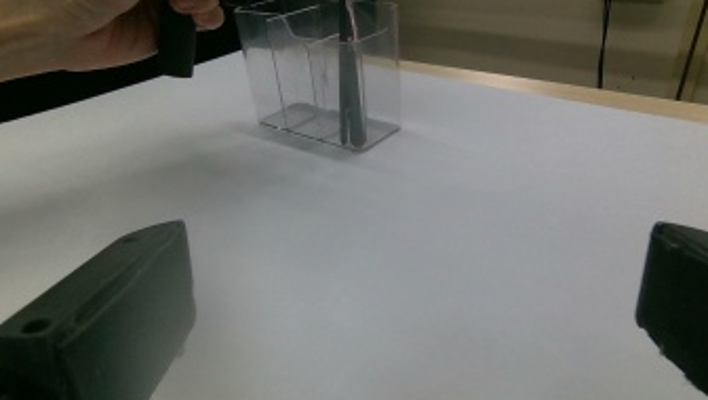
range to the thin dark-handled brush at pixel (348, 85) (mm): 332
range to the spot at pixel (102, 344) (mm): 62
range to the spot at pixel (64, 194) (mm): 347
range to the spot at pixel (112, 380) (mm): 64
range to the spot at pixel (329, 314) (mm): 217
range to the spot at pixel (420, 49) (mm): 1699
